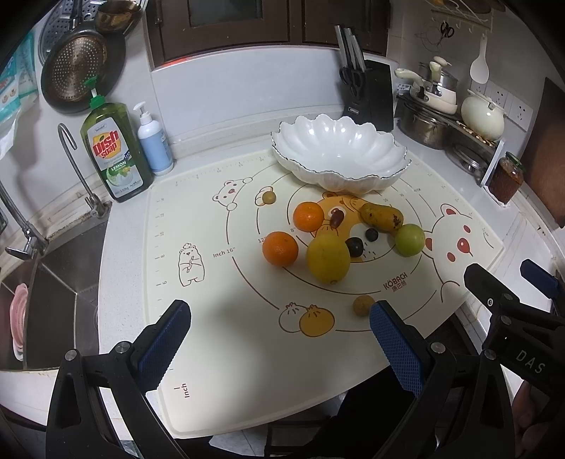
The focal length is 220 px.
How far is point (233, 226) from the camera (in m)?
0.344
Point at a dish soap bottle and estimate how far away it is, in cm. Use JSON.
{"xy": [110, 141], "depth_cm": 29.8}
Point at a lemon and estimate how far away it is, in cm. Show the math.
Pixel: (328, 258)
Endpoints: (311, 241), (345, 275)
Span in pixels = sqrt((345 - 311)**2 + (275 - 241)**2) = 48 px
Physical span ~ 5.8 cm
Distance = focal length * physical span / span in pixels = 220 * 5.8 / 48 = 26.6 cm
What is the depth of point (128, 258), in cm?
30.8
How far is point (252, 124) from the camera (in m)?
0.520
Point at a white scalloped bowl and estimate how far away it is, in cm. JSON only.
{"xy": [342, 155], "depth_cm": 46.6}
